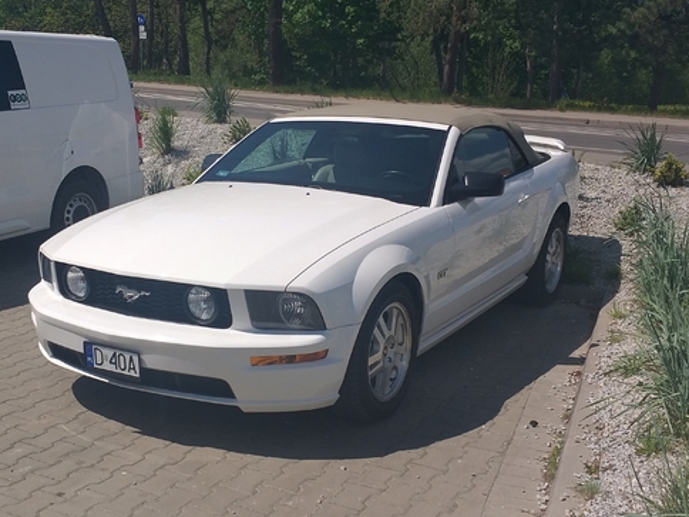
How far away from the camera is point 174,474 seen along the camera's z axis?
15.6 feet

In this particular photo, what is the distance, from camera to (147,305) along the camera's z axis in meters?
5.06

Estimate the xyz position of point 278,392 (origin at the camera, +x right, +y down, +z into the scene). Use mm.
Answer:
(-325, 656, 4885)

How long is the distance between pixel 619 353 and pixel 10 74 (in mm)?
5391

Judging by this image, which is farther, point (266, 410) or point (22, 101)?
point (22, 101)

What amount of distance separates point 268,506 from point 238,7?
51.2 meters

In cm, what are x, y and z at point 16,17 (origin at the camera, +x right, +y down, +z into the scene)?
(-2275, -1668, 6848)

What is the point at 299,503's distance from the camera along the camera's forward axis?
4.54m

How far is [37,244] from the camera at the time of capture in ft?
31.9

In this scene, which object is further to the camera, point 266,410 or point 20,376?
point 20,376

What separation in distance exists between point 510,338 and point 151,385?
3.11m

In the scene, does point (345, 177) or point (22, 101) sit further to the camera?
point (22, 101)

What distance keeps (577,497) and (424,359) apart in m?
2.36

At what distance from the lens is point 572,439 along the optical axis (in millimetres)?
5071

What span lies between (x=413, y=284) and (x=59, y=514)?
231 centimetres

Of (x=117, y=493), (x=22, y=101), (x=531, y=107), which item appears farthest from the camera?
(x=531, y=107)

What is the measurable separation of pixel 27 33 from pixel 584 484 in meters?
6.47

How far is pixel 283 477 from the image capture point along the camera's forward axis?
189 inches

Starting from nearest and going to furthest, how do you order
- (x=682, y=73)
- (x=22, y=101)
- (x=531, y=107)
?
(x=22, y=101)
(x=531, y=107)
(x=682, y=73)

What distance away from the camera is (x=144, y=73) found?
49.3 metres

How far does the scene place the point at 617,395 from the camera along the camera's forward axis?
5475mm

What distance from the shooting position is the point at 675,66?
4351 cm

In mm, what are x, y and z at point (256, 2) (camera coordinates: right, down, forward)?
(-4677, -13692, 53148)
